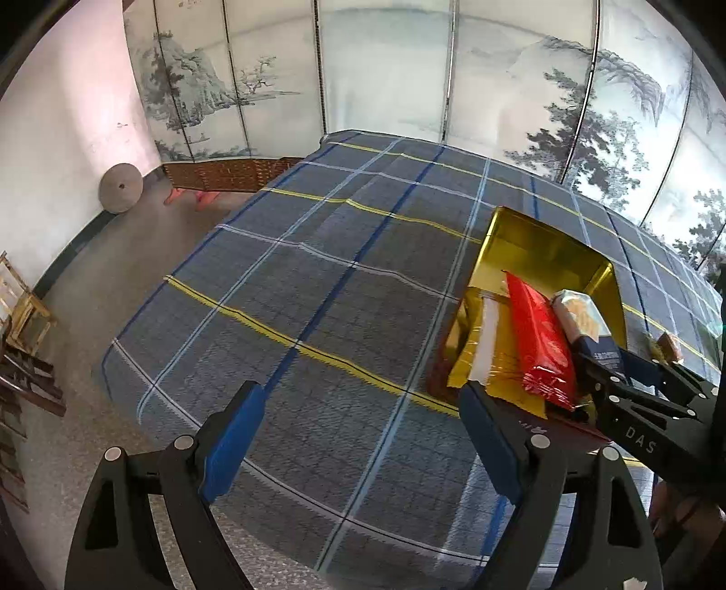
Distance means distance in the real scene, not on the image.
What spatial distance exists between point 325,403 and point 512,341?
14.4 centimetres

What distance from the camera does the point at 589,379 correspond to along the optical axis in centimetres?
14.2

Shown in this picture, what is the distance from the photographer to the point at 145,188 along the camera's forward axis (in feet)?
6.35

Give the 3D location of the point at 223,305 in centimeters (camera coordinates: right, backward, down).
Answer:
(-14.6, -26.8, -0.4)

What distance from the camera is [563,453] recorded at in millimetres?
58

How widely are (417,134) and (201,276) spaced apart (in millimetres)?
1005

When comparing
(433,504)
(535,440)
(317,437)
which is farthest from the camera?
(317,437)

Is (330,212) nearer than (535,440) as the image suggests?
No

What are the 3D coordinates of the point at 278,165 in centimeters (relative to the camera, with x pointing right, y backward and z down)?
(-43.1, -126.5, -73.8)

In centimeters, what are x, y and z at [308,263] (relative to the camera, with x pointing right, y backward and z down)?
(-5.8, -30.1, -5.0)

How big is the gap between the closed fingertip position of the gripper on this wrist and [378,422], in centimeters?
8.5

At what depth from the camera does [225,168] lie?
1.37 meters

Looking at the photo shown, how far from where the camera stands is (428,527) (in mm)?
145

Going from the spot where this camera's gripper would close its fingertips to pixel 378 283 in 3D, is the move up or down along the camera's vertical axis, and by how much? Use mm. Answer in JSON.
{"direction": "up", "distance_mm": 60}

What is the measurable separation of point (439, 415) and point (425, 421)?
13 mm

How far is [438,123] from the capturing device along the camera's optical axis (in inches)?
34.34

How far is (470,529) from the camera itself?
0.14 meters

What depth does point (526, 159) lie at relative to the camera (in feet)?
2.64

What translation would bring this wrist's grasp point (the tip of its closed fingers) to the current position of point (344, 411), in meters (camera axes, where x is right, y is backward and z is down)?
(-0.013, -0.073, 0.044)

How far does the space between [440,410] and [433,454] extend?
37 mm

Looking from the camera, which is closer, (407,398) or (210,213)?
(407,398)

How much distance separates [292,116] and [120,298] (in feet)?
4.34

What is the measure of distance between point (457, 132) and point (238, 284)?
1009 millimetres

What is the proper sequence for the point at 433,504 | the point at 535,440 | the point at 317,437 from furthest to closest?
the point at 317,437 > the point at 433,504 > the point at 535,440

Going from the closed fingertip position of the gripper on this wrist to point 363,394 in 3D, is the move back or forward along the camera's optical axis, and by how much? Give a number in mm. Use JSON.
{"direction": "forward", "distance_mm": 82}

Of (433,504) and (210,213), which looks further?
(210,213)

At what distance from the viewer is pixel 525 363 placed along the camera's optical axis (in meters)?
0.15
